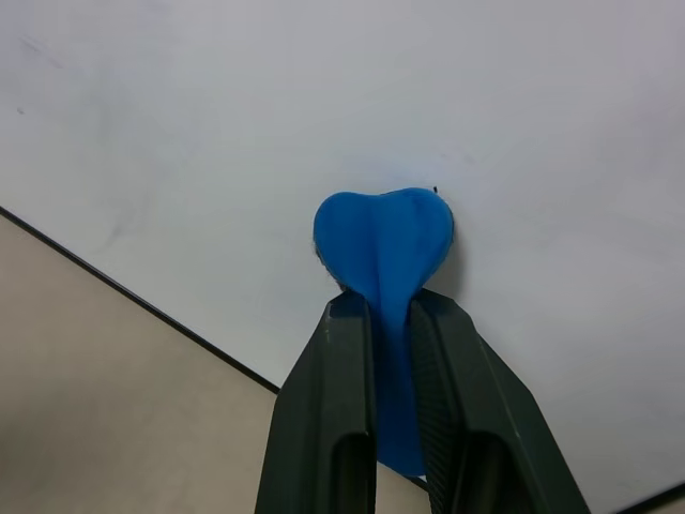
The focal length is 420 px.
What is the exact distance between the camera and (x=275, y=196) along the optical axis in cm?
12.5

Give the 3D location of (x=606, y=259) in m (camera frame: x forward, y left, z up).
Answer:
(0.096, -0.062, -0.001)

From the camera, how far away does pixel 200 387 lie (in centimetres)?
15.7

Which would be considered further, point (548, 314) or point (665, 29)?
point (548, 314)

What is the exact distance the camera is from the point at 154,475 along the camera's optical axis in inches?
5.55

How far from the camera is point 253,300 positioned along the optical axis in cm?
14.9

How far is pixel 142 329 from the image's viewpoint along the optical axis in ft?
0.541

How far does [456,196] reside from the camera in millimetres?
104

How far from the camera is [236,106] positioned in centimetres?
11.8

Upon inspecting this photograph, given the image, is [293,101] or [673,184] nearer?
[673,184]

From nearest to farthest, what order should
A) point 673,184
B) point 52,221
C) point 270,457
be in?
point 270,457, point 673,184, point 52,221

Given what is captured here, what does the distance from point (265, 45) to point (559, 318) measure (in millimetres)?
101

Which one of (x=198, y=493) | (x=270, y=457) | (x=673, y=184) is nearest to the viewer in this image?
(x=270, y=457)

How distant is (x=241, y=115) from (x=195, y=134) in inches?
0.74

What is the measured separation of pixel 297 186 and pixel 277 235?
0.058 ft

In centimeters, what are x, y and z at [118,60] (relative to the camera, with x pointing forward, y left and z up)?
(12.8, 6.7, 6.0)

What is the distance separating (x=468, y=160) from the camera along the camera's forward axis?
0.099m

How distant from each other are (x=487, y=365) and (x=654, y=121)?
0.060m

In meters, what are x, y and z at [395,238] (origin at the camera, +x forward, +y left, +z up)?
(0.096, -0.013, 0.004)

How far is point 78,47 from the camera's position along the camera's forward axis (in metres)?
0.132

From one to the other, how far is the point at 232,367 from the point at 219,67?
10.6 centimetres

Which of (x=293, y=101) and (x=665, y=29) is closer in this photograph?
(x=665, y=29)

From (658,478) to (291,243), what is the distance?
12.0 cm
